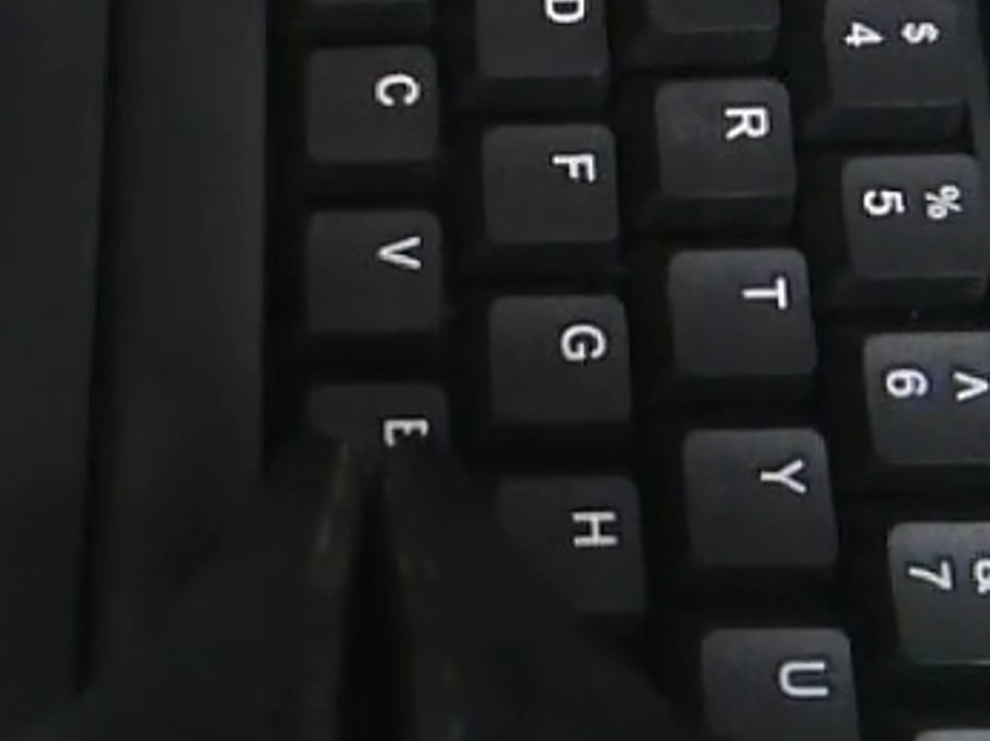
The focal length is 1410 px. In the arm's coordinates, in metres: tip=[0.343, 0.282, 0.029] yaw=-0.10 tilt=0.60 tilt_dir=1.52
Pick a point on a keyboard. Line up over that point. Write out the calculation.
Keyboard: pixel (550, 18)
Spot straight below the gripper: (366, 604)
Gap right in the picture: about 0.020 m
Gap up in the picture: about 0.062 m
Picture right, in the arm's axes = (cos(yaw), sin(yaw)) = (cos(-0.10), sin(-0.10)) = (0.995, -0.100)
Picture up, in the arm's axes = (-sin(yaw), cos(yaw)) = (0.100, 0.995)
Move = gap right * picture right + gap up * picture up = 0.020 * (0.995, -0.100) + 0.062 * (0.100, 0.995) = (0.026, 0.060) m
New position = tip + move = (0.343, 0.282) + (0.026, 0.060) = (0.369, 0.342) m
Length of the move = sqrt(0.026^2 + 0.060^2) = 0.065 m
Lined up to begin with (within 0.02 m)? 0.065 >= 0.02, so no
